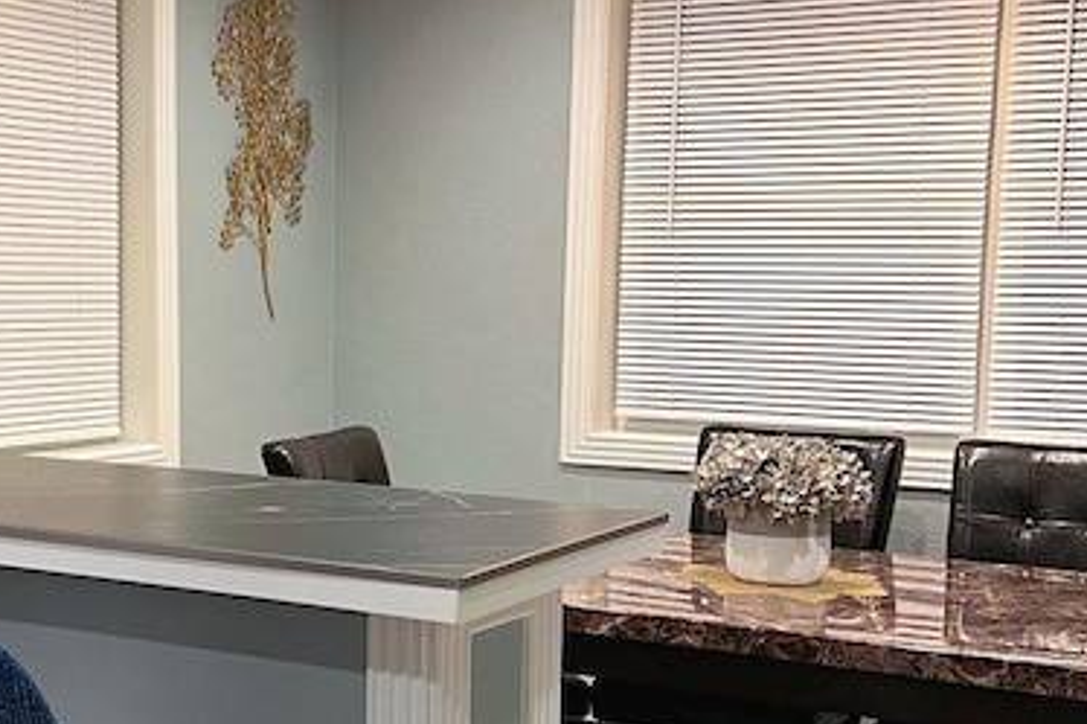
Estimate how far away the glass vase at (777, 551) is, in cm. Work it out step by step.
Endpoints: (723, 550), (831, 550)
Actual size ≈ 21.3 cm
Size in pixels = 831 - 723 = 108 px
Focal length ≈ 1830 px
Depth = focal length × actual size / size in pixels = 1830 × 21.3 / 108 = 360.9 cm
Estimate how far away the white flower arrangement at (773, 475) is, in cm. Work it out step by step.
Endpoints: (694, 470), (871, 482)
Actual size ≈ 34.7 cm
Size in pixels = √((871 - 694)² + (482 - 470)²) = 177 px
Depth = focal length × actual size / size in pixels = 1830 × 34.7 / 177 = 358.8 cm
